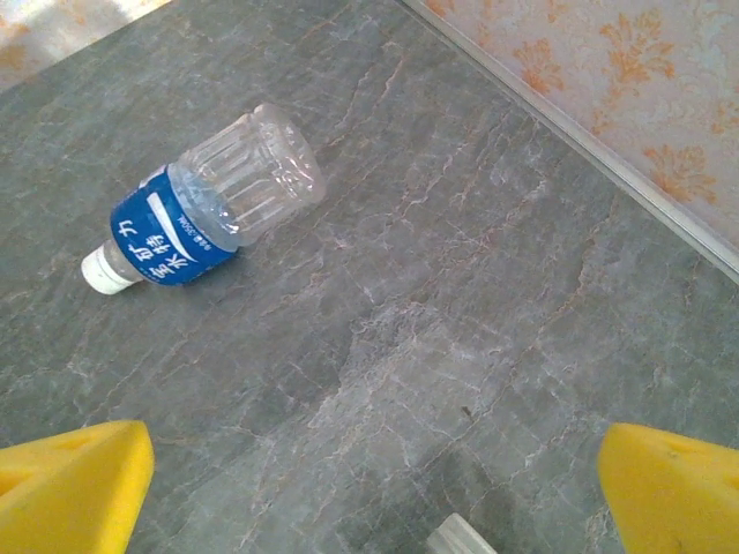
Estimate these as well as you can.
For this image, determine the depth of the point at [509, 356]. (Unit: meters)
Somewhere near 0.258 meters.
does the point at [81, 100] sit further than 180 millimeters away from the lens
yes
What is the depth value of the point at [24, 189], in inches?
About 14.1 inches from the camera.
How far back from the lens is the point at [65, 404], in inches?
I'd estimate 11.0 inches.
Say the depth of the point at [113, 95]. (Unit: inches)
The camera is 15.4 inches from the point at [113, 95].
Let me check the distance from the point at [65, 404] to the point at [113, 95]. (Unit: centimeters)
Somewhere around 26.6 centimeters.
